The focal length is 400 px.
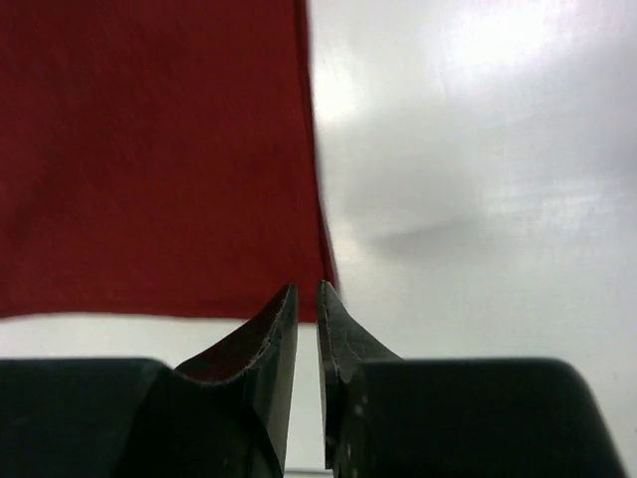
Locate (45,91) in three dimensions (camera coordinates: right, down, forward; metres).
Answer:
(-0.150, -0.082, 0.212)

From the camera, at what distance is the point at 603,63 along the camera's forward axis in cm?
15.2

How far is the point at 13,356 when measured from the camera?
0.297 metres

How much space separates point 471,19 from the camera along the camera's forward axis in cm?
15.8

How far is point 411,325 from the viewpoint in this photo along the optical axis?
208mm

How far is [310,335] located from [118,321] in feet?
0.433

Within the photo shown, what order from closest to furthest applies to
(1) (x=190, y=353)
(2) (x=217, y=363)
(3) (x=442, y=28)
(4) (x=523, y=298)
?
(2) (x=217, y=363)
(3) (x=442, y=28)
(4) (x=523, y=298)
(1) (x=190, y=353)

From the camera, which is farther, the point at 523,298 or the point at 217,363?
the point at 523,298

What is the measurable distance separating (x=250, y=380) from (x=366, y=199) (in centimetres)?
14.0

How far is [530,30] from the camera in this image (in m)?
0.154

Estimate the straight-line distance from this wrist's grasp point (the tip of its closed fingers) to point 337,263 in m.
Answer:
0.060

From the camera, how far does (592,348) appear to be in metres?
0.188

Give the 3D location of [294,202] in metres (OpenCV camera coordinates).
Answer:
(-0.013, -0.020, 0.198)

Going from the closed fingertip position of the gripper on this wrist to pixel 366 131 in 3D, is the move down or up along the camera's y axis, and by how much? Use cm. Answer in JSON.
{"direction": "up", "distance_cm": 7.0}

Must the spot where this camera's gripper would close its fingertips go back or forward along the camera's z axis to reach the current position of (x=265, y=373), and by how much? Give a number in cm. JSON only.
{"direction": "back", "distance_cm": 7.4}

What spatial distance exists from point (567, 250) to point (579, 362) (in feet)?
0.196

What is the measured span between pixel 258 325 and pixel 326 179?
0.355 ft

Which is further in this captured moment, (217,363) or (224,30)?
(224,30)

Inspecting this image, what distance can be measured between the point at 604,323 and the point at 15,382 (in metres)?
0.220

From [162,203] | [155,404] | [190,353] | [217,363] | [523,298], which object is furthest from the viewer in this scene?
[190,353]

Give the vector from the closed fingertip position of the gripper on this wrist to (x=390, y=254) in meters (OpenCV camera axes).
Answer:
(0.040, -0.013, 0.049)

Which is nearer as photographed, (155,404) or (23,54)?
(155,404)

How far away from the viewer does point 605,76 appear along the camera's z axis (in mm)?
153

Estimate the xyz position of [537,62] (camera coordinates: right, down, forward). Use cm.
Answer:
(8.8, -7.2, 15.7)

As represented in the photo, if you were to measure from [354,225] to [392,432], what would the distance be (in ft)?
0.556

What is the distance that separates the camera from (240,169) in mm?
198

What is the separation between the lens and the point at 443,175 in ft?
0.590
